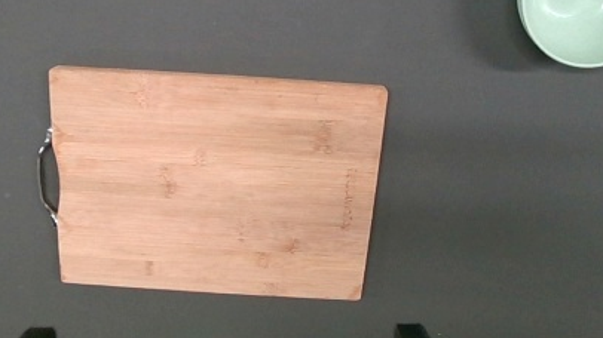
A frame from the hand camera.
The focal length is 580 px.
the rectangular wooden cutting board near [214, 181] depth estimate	59.4 cm
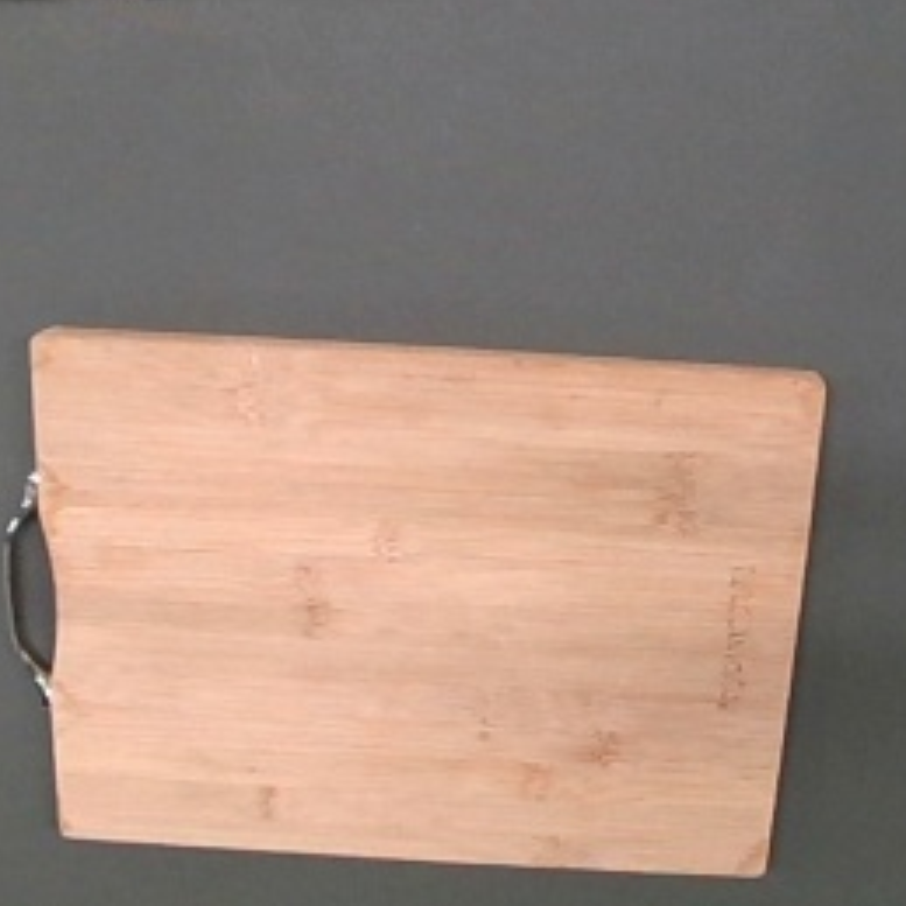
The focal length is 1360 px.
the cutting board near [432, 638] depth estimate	60.1 cm
